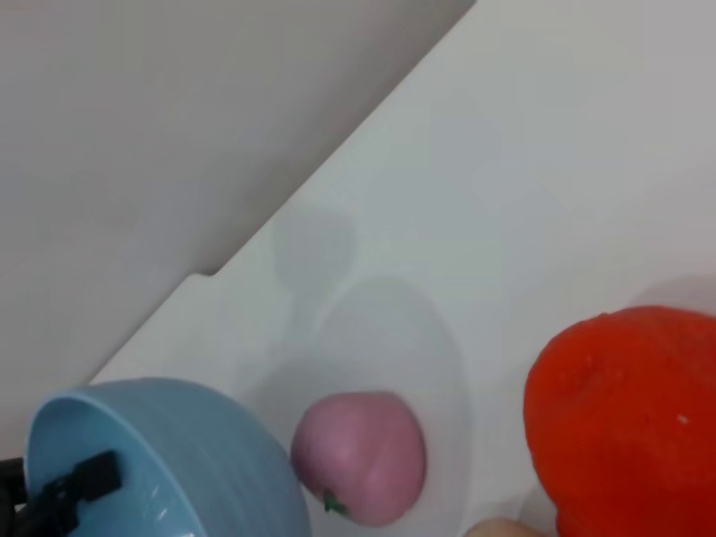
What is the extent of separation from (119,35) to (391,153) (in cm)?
15.7

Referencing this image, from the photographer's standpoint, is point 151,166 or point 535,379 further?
point 151,166

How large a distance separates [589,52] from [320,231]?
0.655 feet

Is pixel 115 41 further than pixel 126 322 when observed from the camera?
No

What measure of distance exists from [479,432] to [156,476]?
168 millimetres

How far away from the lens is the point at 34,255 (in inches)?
20.79

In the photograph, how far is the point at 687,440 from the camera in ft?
0.548

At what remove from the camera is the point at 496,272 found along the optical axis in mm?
298

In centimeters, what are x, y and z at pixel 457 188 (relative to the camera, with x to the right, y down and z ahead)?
(4.4, -4.0, 32.9)

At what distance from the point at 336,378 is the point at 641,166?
203 mm

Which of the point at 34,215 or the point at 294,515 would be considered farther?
the point at 34,215

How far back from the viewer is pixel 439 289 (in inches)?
12.84

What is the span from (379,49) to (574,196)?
0.183 metres

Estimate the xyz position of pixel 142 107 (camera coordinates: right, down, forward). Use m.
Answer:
(-0.135, -0.098, 0.412)

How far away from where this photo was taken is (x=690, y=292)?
226mm

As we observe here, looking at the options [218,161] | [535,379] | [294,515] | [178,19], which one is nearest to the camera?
[535,379]

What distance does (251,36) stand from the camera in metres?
0.379

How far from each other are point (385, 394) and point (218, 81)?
21.0 cm

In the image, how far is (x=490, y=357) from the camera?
11.53 inches

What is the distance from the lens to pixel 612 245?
0.253 meters

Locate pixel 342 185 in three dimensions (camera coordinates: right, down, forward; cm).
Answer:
(-1.4, -5.2, 41.2)

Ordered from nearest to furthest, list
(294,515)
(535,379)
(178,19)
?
(535,379)
(294,515)
(178,19)

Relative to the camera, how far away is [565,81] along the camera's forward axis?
11.24 inches
